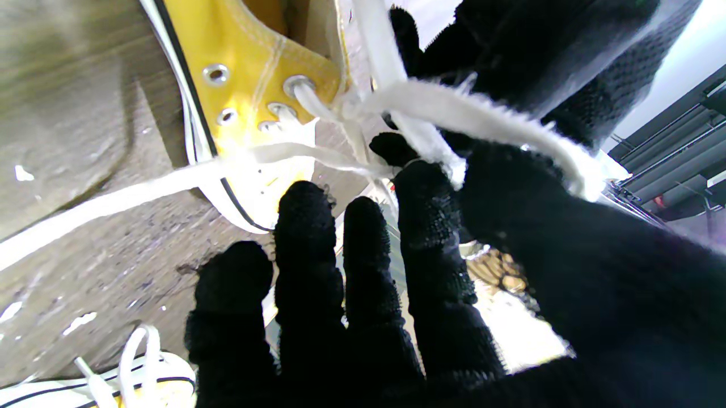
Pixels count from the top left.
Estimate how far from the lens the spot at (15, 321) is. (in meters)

It's about 0.146 m away.

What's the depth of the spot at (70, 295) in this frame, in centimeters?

It's 16.6 cm away.

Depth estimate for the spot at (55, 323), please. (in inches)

Somewhere near 6.6 in.

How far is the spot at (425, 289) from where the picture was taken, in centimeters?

I'd estimate 10.1 cm.

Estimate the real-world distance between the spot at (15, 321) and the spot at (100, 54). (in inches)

My estimate is 5.4 in.

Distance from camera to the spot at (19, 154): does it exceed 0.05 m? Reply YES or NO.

YES.

